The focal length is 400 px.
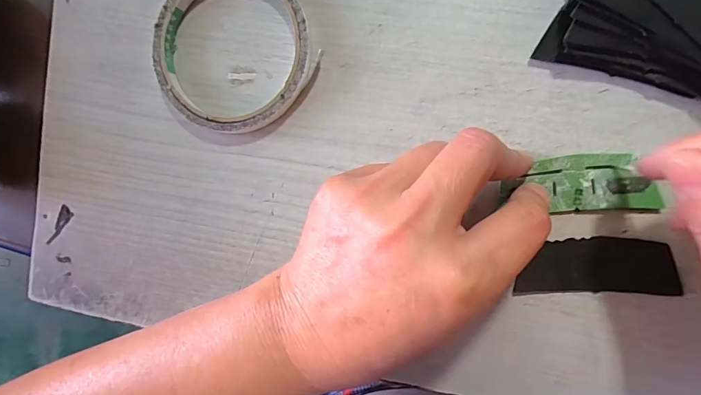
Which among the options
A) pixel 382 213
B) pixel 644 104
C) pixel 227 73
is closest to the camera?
pixel 382 213

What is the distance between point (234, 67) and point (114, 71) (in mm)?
73

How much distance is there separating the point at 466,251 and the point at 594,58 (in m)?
0.121

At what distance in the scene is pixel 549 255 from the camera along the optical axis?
198 mm

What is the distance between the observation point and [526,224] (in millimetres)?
150

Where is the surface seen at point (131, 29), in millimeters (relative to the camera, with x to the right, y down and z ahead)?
(-126, -97, 229)

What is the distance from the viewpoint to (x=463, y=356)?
0.686 ft

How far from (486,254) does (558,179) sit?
0.266 ft

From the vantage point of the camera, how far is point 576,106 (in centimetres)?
19.4

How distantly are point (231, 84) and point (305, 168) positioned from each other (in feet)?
0.207

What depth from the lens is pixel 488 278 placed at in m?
0.139

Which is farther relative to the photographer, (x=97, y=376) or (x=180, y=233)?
(x=180, y=233)

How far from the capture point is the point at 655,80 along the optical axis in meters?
0.181

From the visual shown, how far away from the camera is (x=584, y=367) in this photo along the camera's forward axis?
19.9 centimetres

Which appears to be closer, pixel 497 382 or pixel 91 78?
pixel 497 382

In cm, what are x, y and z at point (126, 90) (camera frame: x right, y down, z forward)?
(-13.1, -6.3, 23.4)

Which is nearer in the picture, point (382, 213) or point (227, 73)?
point (382, 213)

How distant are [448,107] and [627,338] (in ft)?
0.474

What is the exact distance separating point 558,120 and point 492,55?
4.6 centimetres

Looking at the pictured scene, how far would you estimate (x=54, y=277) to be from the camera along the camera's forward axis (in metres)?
0.245

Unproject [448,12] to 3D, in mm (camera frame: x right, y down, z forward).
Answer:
(51, -96, 202)

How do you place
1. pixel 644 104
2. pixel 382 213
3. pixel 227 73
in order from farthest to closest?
1. pixel 227 73
2. pixel 644 104
3. pixel 382 213

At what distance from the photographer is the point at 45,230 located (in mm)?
246
